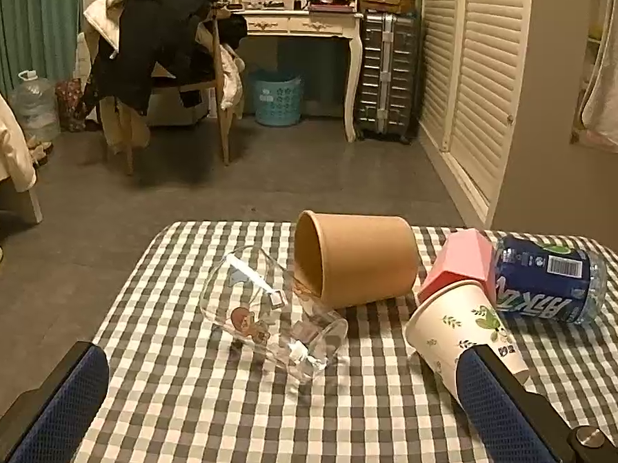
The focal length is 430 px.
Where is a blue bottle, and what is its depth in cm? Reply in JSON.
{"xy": [552, 282], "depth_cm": 30.9}
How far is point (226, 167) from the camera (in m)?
1.93
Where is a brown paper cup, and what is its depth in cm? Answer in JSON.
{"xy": [352, 260], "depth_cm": 32.2}
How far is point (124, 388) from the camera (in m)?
0.28
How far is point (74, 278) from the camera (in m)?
1.18
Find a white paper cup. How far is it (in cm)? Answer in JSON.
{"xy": [456, 319], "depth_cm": 26.6}
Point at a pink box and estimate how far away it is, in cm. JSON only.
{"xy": [467, 250], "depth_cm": 34.3}
